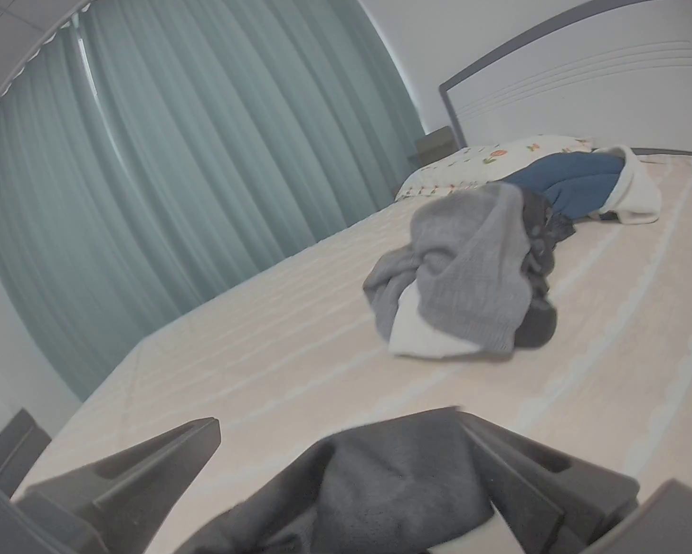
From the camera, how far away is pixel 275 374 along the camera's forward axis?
302 millimetres

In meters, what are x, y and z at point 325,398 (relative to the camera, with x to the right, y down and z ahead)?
(-0.020, 0.122, 0.229)

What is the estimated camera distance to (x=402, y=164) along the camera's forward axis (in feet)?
4.853

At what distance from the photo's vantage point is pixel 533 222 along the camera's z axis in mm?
251

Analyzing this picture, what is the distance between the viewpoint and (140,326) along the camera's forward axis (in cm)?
125.1

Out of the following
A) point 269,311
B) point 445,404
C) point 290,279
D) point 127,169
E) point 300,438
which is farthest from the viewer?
point 127,169

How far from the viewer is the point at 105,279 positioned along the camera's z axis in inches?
44.40

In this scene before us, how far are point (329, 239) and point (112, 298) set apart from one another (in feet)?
4.775

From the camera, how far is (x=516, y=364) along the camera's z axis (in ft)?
0.569

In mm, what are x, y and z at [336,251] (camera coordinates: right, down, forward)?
(-29, -79, 765)

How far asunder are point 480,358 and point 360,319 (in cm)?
17.7

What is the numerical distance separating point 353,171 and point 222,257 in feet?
2.929

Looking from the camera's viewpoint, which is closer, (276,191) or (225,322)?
(225,322)

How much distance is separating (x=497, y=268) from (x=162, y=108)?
168.2 centimetres

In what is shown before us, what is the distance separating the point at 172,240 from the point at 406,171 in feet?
4.831

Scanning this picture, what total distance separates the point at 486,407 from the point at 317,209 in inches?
51.82

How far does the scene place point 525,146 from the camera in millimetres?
575

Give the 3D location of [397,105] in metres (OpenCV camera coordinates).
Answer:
(0.331, -1.052, 1.345)

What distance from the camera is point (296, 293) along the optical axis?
0.564 meters

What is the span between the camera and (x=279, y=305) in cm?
54.2

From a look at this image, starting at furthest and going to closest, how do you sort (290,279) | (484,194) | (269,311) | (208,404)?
(290,279) > (269,311) > (208,404) > (484,194)

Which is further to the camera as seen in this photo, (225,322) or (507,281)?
(225,322)

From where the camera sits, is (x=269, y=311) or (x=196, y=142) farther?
(x=196, y=142)
